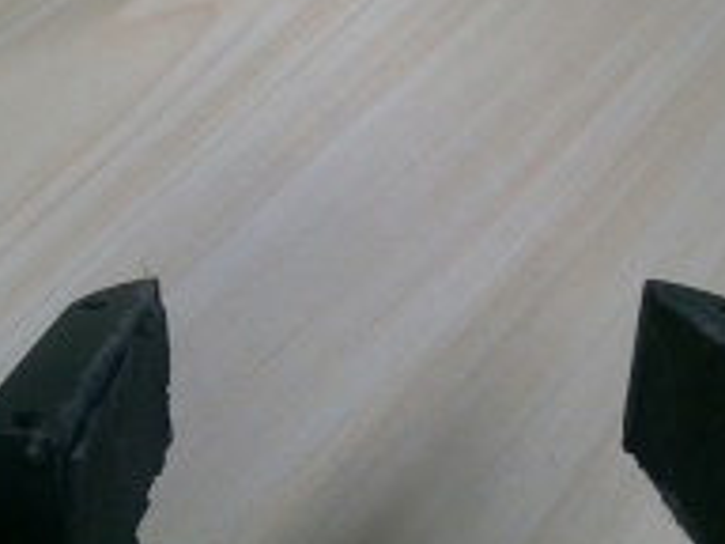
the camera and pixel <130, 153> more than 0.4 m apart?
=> No
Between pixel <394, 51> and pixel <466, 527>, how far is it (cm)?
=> 11.2
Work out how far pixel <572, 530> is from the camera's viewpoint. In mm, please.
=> 148
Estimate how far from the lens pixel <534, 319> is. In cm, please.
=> 16.8
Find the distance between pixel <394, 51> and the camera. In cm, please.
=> 19.9
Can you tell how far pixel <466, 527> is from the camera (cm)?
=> 14.6
